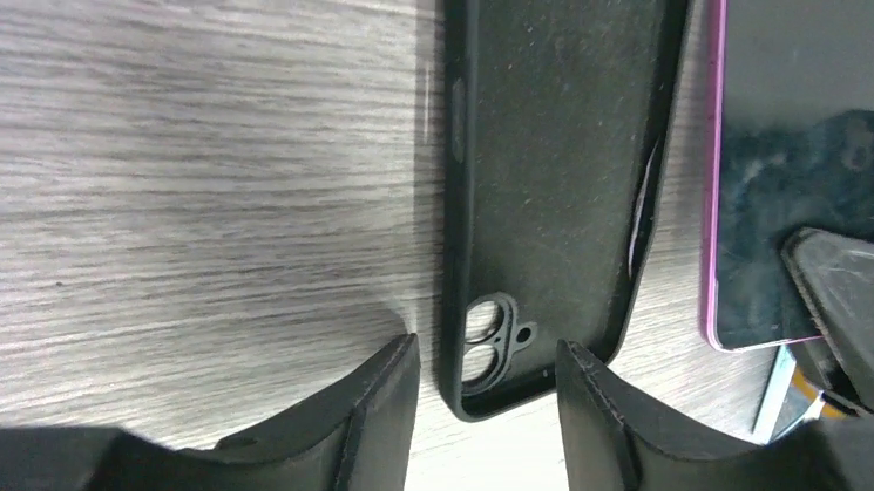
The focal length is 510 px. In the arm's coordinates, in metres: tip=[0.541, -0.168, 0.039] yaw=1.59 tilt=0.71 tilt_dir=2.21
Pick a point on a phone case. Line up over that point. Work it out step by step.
Phone case: at (561, 65)
Where the gripper would land: (469, 333)
Gap right in the picture ≈ 0.029 m
Gap up in the picture ≈ 0.074 m
Picture right, in the arm's axes = (cos(yaw), sin(yaw)) = (cos(1.59), sin(1.59)) = (-0.019, 1.000)
Picture up, in the arm's axes = (-sin(yaw), cos(yaw)) = (-1.000, -0.019)
Move = gap right × picture right + gap up × picture up = 0.029 × (-0.019, 1.000) + 0.074 × (-1.000, -0.019) = (-0.075, 0.028) m
Target = tip + move = (0.541, -0.168) + (-0.075, 0.028) = (0.466, -0.140) m
Distance to move = √((-0.075)² + 0.028²) = 0.080 m
Lined up before the move (within 0.02 m)? 0.080 ≥ 0.02, so no
